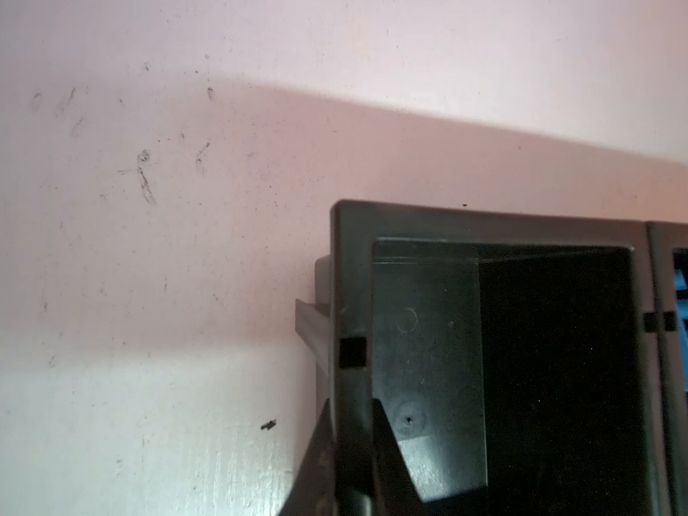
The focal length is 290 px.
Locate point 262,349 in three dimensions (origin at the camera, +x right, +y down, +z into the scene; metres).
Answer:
(-0.040, 0.042, 0.143)

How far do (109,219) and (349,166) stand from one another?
115 millimetres

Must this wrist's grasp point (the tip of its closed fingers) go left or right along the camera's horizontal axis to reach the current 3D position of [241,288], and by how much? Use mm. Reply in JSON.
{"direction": "left", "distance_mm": 51}

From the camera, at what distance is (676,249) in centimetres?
11.5

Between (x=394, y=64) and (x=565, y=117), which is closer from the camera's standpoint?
(x=394, y=64)

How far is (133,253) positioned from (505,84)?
240 millimetres

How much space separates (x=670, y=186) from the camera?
0.770 ft

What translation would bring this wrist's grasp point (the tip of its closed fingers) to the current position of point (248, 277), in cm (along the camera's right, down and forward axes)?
(-4.8, -4.1, 4.8)

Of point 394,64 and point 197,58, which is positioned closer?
point 197,58

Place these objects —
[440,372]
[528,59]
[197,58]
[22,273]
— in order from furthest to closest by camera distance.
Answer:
[528,59] → [440,372] → [197,58] → [22,273]

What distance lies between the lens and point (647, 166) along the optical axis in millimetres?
228

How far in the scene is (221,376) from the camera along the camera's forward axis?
13.7 centimetres

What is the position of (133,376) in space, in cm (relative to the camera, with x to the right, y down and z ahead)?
(-9.2, 4.8, 12.8)

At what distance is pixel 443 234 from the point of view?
0.079m

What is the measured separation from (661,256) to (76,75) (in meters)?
0.255

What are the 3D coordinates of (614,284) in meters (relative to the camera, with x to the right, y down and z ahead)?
(0.110, 0.010, 0.116)

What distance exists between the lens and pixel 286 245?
0.148 meters

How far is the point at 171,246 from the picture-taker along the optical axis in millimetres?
134

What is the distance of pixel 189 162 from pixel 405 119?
4.71 inches

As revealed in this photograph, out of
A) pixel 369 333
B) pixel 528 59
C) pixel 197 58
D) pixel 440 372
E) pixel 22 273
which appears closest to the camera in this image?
pixel 369 333

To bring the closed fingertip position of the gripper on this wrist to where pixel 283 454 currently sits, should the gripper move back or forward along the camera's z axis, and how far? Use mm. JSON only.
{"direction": "forward", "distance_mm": 48}

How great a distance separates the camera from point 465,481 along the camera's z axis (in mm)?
167

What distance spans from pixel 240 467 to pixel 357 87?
193 mm

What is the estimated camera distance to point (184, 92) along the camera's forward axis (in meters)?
0.140

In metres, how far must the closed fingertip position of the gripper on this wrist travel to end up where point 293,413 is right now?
0.061

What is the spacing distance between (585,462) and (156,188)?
22.7 cm

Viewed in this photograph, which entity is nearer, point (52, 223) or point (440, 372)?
point (52, 223)
